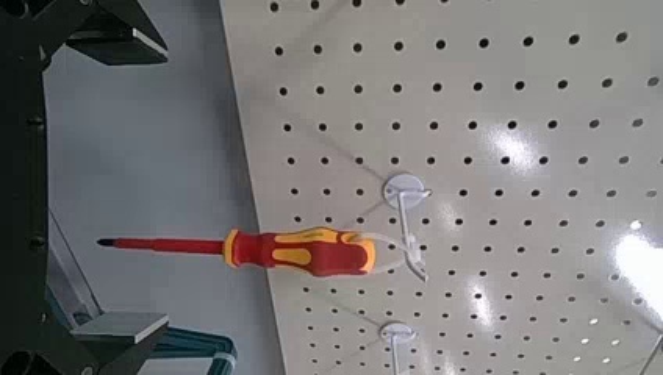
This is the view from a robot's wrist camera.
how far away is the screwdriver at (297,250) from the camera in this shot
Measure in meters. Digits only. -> 0.215
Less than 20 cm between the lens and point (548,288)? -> No
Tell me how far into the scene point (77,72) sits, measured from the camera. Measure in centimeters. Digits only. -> 29.8
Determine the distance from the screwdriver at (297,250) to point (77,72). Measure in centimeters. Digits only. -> 26.3
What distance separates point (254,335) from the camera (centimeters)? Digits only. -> 44.3
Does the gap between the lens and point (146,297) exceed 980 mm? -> No
